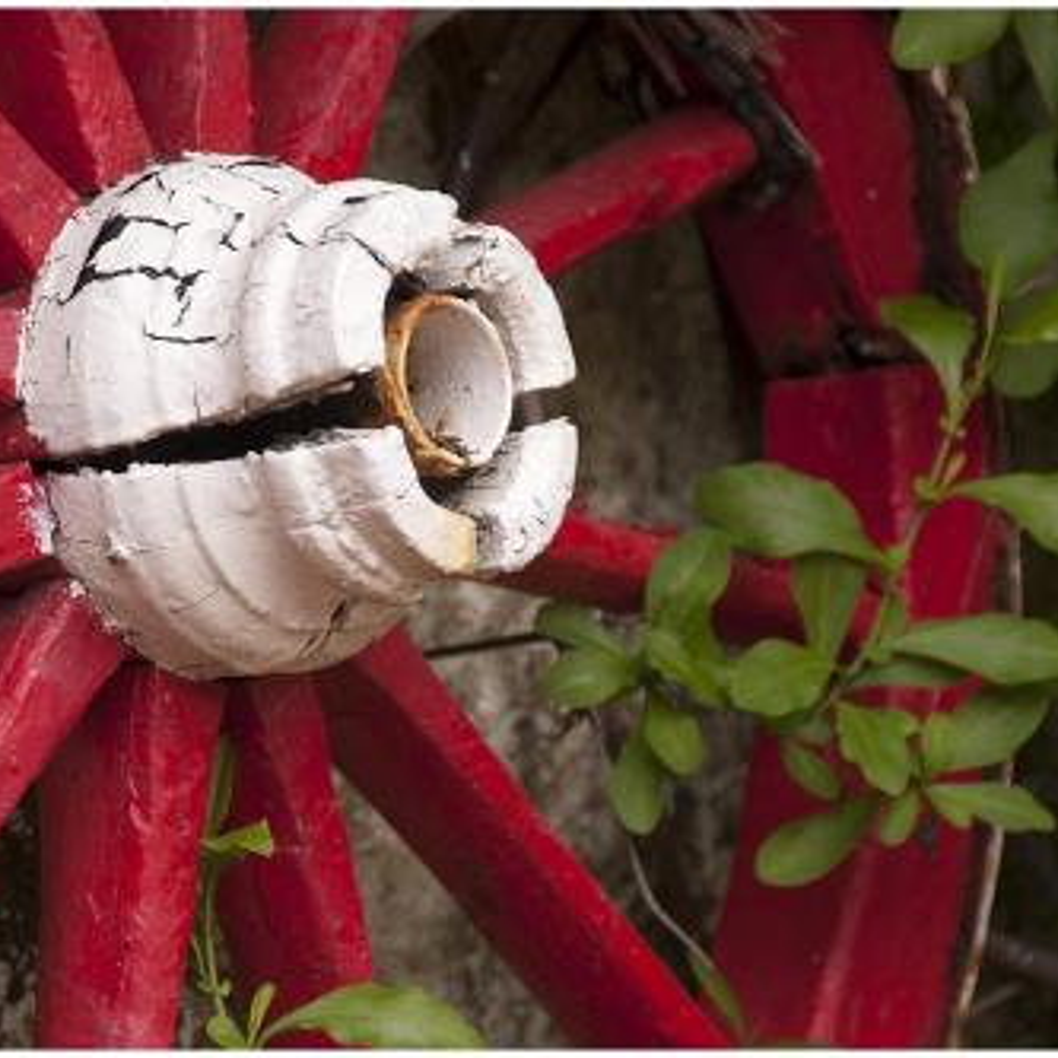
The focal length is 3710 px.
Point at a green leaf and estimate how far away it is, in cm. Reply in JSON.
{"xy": [382, 1018], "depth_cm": 149.3}
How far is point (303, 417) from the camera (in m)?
1.50
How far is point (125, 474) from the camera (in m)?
1.48
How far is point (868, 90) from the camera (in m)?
1.86
